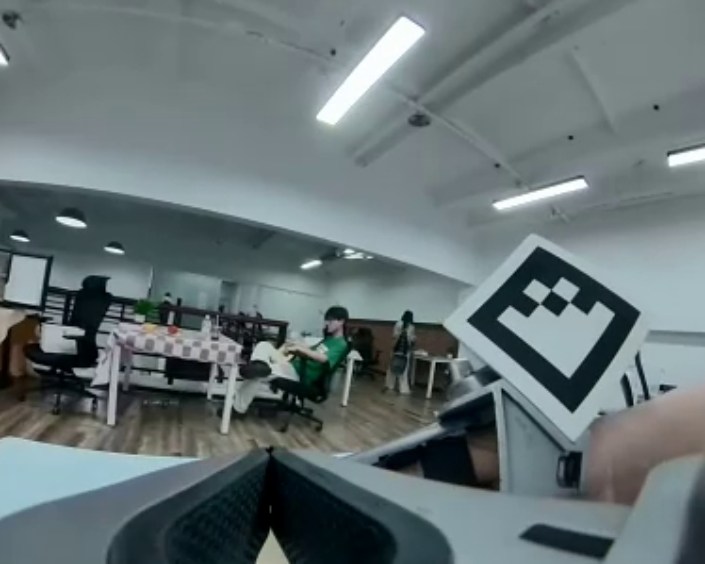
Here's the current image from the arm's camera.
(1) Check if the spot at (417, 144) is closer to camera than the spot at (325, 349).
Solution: No.
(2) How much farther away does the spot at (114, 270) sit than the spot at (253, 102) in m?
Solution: About 0.78 metres.
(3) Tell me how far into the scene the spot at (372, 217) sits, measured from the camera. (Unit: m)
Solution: It's roughly 4.07 metres from the lens.
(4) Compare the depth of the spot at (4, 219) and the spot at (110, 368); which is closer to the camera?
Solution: Closer: the spot at (110, 368)
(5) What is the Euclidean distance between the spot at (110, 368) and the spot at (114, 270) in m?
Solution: My estimate is 3.59 metres.
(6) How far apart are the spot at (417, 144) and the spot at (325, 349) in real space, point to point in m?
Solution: Roughly 2.86 metres.
